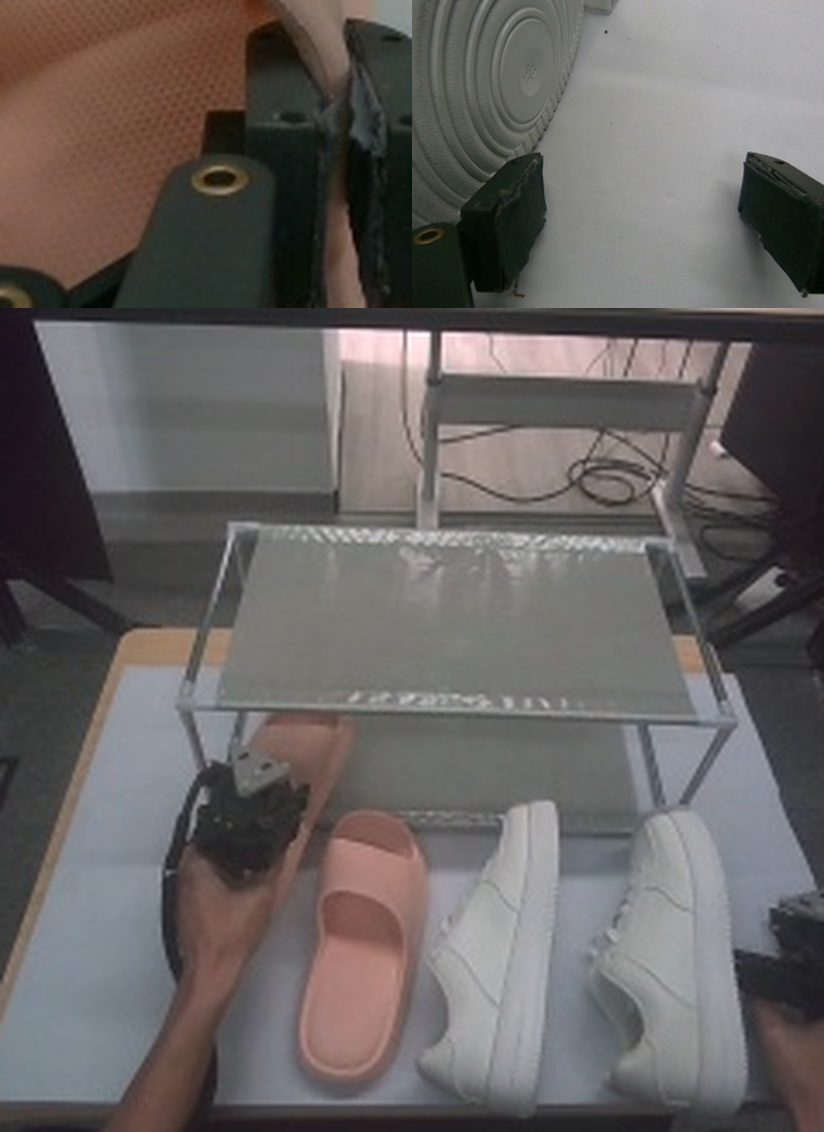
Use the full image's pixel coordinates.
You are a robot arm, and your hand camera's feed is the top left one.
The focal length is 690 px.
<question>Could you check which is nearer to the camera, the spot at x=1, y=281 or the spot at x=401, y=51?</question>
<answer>The spot at x=1, y=281.</answer>
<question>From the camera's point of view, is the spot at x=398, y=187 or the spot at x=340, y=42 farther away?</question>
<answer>The spot at x=340, y=42.</answer>
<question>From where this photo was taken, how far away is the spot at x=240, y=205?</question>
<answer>Approx. 2.9 in.</answer>
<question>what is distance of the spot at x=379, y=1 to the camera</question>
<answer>Approx. 8.6 in.</answer>
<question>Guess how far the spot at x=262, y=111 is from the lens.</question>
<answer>Approx. 3.4 in.</answer>
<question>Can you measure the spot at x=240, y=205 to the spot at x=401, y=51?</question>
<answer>Approx. 1.6 in.</answer>
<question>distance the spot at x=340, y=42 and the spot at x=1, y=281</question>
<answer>Approx. 2.3 in.</answer>
